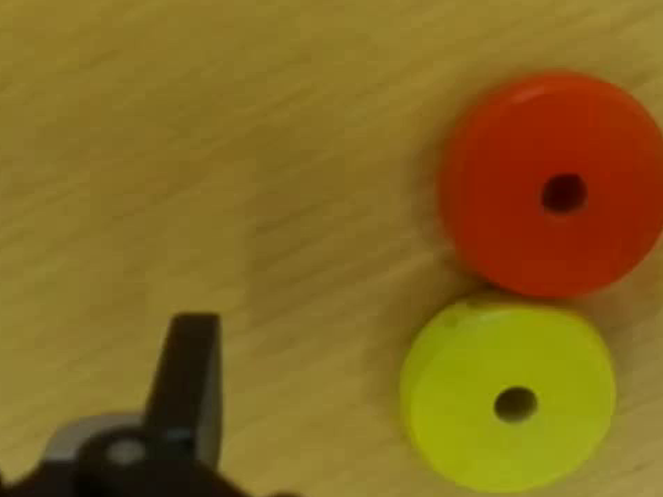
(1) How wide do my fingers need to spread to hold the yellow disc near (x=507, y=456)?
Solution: Around 0.037 metres.
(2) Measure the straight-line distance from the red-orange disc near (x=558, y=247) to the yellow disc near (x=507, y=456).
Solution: Around 0.040 metres.
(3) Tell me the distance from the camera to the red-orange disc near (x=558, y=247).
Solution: Around 0.162 metres.
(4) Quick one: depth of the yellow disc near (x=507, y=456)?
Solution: Around 0.176 metres.
